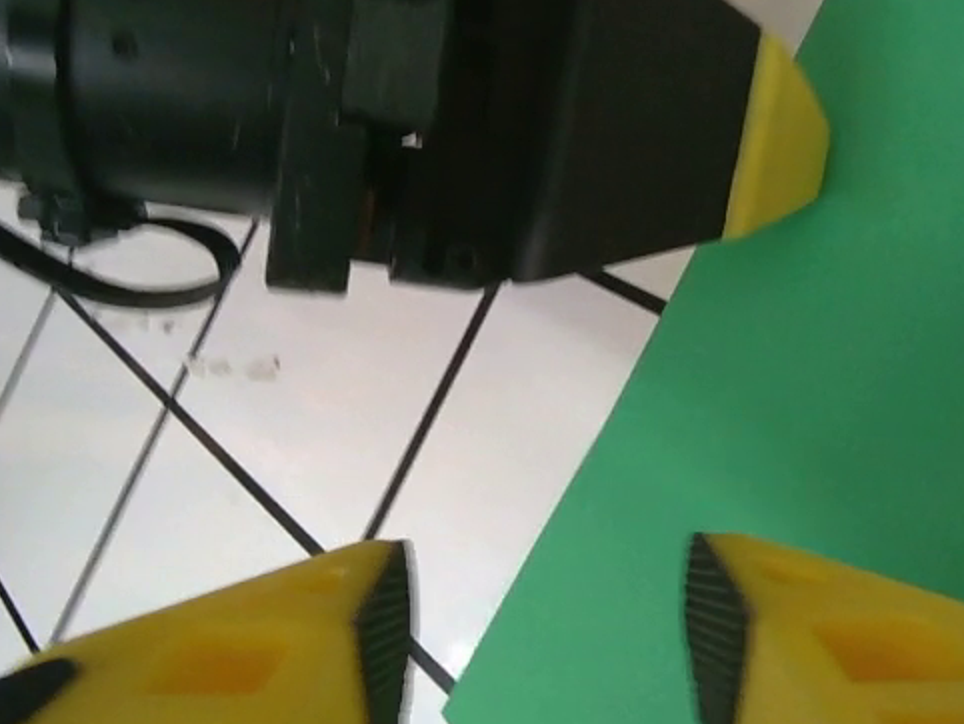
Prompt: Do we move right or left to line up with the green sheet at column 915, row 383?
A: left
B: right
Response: B

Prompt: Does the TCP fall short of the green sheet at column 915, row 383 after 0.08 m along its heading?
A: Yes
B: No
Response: B

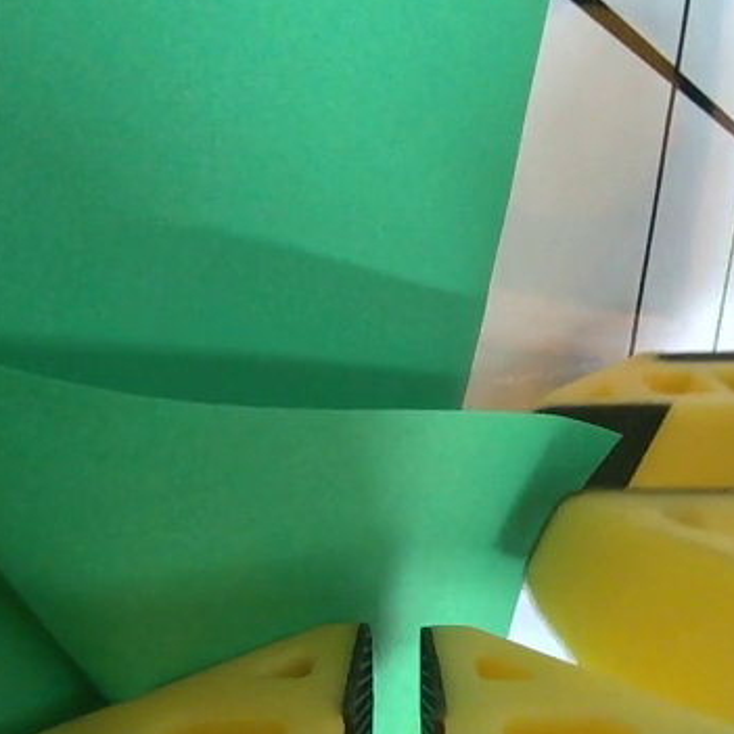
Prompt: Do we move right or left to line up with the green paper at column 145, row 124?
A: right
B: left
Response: B

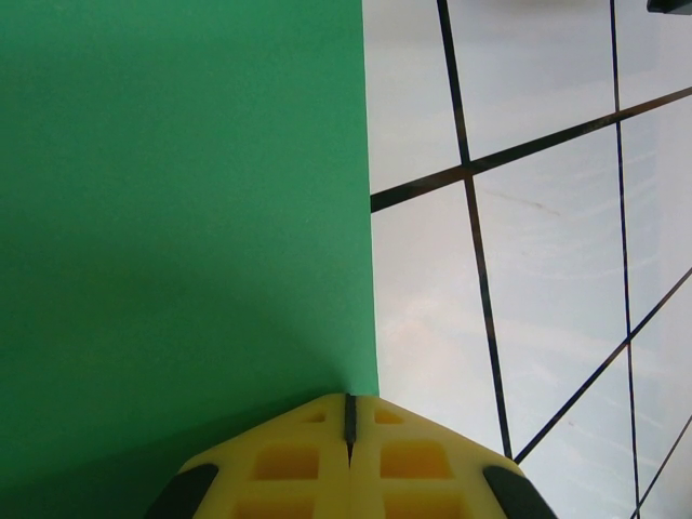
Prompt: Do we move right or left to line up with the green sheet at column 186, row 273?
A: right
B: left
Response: B

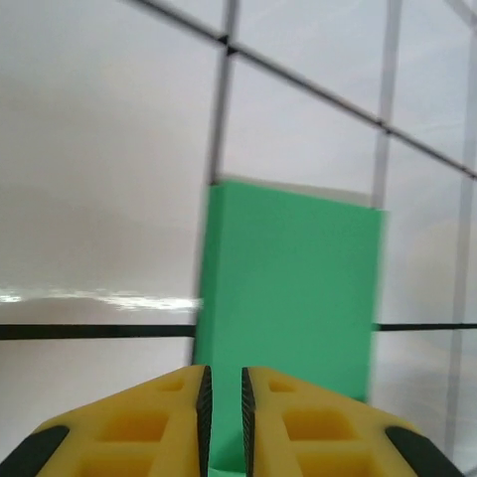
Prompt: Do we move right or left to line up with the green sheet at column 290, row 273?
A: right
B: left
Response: A

